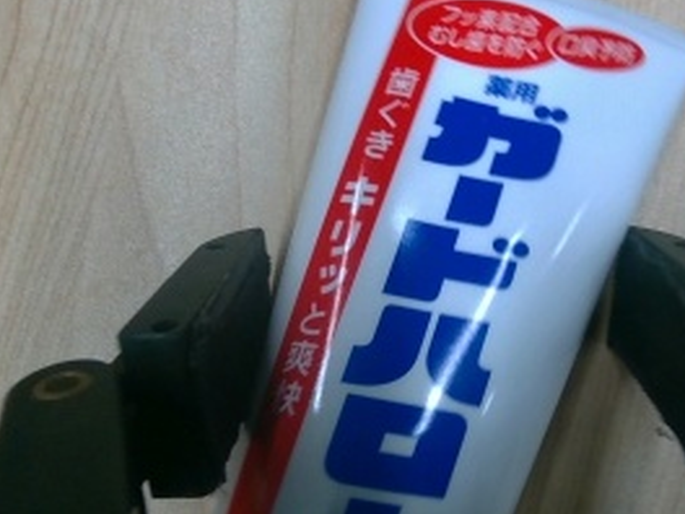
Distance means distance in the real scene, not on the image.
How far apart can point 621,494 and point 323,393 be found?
0.063 m

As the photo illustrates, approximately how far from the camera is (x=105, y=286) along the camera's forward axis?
0.114m

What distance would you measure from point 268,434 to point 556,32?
72mm

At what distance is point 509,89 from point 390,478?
0.191 ft

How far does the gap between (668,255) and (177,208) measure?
3.41 inches

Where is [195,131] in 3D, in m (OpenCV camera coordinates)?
(-0.028, -0.024, 0.112)

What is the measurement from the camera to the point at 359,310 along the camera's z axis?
0.081m

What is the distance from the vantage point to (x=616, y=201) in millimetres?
81

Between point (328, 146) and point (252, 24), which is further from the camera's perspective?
point (252, 24)

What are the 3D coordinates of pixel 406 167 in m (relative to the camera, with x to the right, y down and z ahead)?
(0.009, -0.013, 0.081)

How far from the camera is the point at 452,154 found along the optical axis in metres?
0.080

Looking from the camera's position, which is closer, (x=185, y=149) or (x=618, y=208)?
(x=618, y=208)

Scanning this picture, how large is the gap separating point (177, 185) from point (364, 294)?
5.1 centimetres

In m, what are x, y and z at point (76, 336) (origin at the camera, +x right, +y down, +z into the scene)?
(-0.051, 0.016, 0.115)

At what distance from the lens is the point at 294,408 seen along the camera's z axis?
82 millimetres

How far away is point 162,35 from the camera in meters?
0.113

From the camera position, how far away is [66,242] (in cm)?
11.6

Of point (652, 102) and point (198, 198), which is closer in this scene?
point (652, 102)

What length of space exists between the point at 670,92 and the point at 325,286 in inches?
2.32

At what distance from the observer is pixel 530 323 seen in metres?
0.080

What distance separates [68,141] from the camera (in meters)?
0.116
